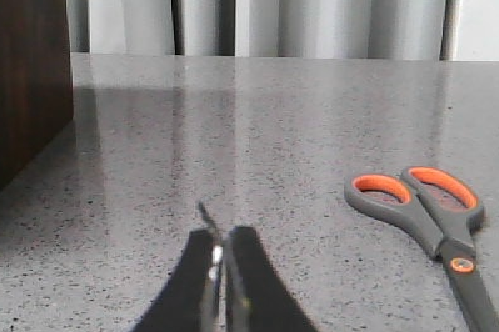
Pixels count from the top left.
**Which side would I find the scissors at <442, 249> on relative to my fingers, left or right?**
Right.

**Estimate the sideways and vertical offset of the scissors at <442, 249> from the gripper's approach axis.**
4.5 inches to the right, 4.5 inches down.

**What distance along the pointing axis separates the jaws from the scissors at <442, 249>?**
6.9 inches.

